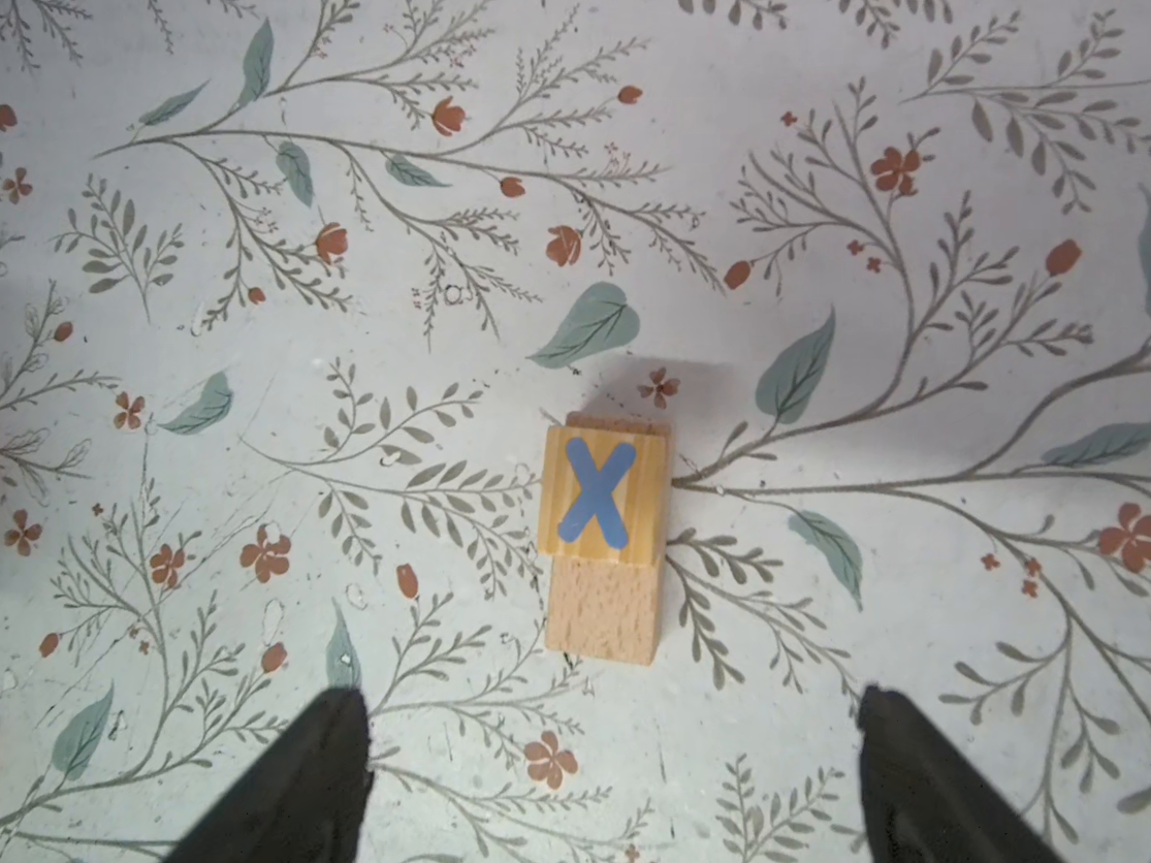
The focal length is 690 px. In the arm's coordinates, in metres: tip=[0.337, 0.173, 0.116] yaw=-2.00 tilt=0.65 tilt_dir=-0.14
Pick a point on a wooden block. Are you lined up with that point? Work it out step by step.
Wooden block: at (603, 501)
Where the gripper would land if it went straight down: (683, 586)
Offset right in the picture ≈ -0.017 m
Offset up in the picture ≈ 0.024 m
Picture right, in the arm's axes = (cos(yaw), sin(yaw)) = (cos(-2.00), sin(-2.00)) = (-0.416, -0.909)
Picture up, in the arm's axes = (-sin(yaw), cos(yaw)) = (0.909, -0.416)
Move = offset right · picture right + offset up · picture up = -0.017 · (-0.416, -0.909) + 0.024 · (0.909, -0.416) = (0.029, 0.005) m
New position = tip + move = (0.337, 0.173) + (0.029, 0.005) = (0.366, 0.178) m
Distance to move = √(0.029² + 0.005²) = 0.029 m
Lined up (within 0.02 m)? 0.029 ≥ 0.02, so no
